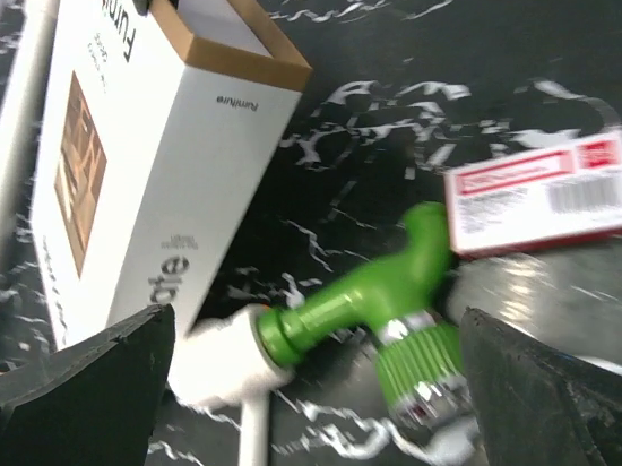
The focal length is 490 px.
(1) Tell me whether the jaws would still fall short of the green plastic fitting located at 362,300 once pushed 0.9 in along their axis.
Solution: Yes
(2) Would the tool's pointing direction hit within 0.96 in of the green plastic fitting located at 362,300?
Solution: No
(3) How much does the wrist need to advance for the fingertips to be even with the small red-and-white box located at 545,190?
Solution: 2.3 in
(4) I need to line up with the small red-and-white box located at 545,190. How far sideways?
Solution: Right by 3.5 in
